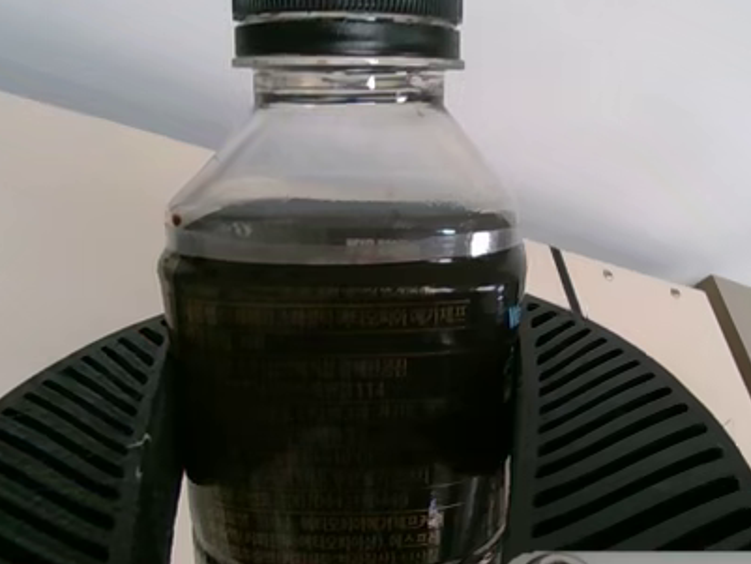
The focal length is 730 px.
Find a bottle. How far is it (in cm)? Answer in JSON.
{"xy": [341, 265], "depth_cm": 9.7}
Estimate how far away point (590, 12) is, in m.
0.639
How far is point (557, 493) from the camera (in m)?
0.089
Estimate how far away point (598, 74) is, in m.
0.699
